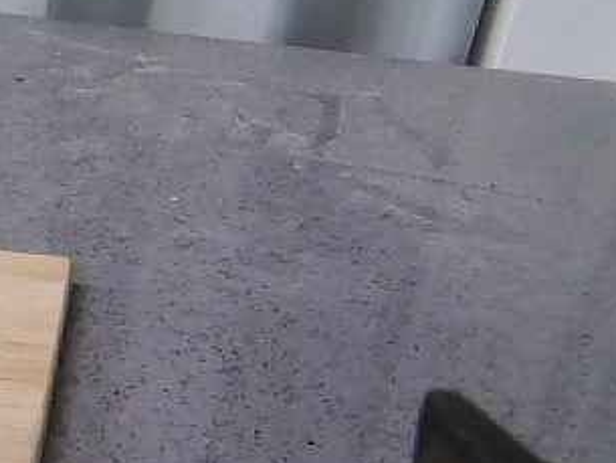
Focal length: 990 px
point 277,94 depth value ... 26.3 in
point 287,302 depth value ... 18.2 in
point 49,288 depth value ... 15.9 in
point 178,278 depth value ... 18.2 in
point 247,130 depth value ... 24.1 in
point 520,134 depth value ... 26.7 in
